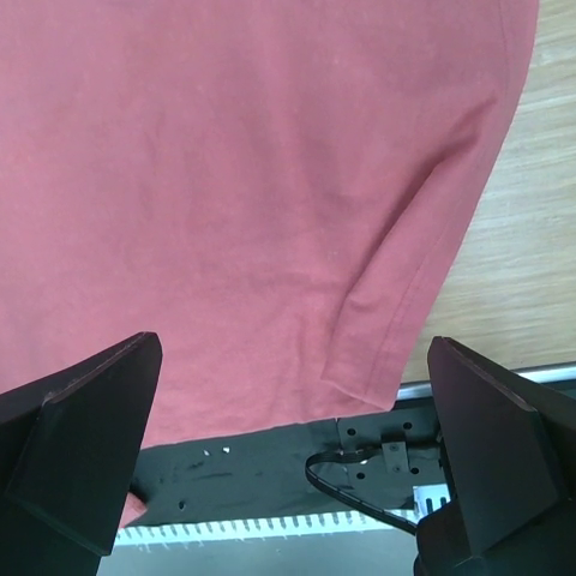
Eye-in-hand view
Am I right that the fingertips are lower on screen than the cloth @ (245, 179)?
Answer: Yes
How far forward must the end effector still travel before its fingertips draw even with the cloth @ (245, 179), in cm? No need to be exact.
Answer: 16 cm
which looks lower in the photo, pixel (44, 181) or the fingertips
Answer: The fingertips
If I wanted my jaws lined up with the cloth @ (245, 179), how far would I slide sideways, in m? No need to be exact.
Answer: Left: 0.03 m
